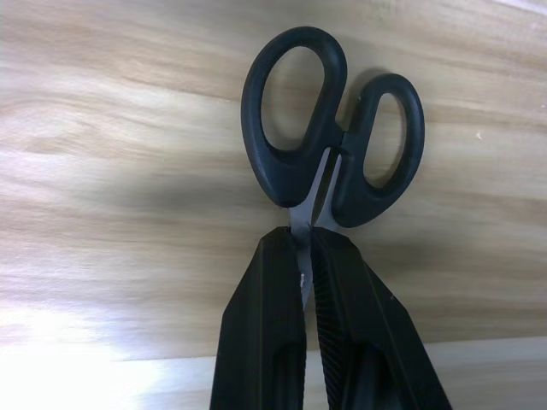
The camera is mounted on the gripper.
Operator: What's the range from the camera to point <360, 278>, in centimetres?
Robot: About 7.2 centimetres from the camera.
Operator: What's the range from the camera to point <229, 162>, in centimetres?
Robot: About 9.8 centimetres from the camera.
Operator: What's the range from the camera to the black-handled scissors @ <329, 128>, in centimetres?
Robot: About 9.3 centimetres from the camera.
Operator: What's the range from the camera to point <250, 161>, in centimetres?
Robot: About 8.8 centimetres from the camera.
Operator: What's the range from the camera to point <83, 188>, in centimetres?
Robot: About 8.9 centimetres from the camera.
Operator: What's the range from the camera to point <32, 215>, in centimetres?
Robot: About 8.7 centimetres from the camera.
